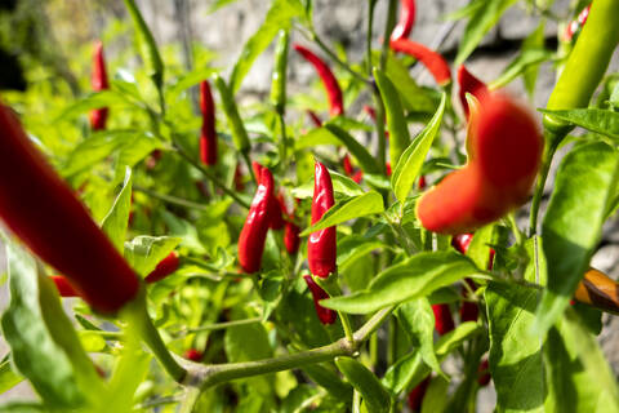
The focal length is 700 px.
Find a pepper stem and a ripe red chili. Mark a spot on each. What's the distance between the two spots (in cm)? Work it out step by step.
Pepper stem: at (151, 334), depth ≈ 19.6 cm
Ripe red chili: at (486, 171), depth ≈ 14.0 cm
Gap across the image ≈ 9.1 cm
Depth gap = 19.6 - 14.0 = 5.6 cm
Straight-line distance = √(gap across the image² + depth gap²) = √(9.1² + 5.6²) = 10.7 cm
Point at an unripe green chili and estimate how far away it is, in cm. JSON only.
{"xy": [280, 72], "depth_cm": 35.2}
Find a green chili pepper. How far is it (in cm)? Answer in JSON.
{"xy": [393, 116], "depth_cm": 26.3}
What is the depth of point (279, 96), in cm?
35.8
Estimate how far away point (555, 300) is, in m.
0.17
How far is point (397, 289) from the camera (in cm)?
18.6
